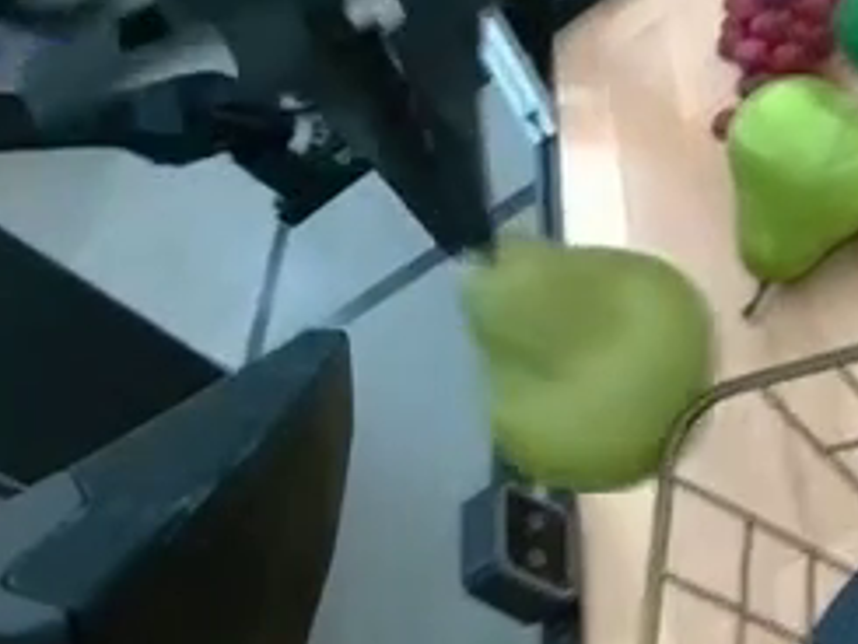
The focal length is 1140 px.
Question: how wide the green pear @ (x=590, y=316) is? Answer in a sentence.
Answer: The estimated width of the green pear @ (x=590, y=316) is 6.8 cm.

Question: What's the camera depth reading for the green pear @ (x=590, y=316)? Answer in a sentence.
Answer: The green pear @ (x=590, y=316) lies at roughly 32.9 cm from the camera.

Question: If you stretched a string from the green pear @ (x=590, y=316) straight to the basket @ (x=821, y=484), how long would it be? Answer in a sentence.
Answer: The distance of the green pear @ (x=590, y=316) from the basket @ (x=821, y=484) is about 16.6 cm.

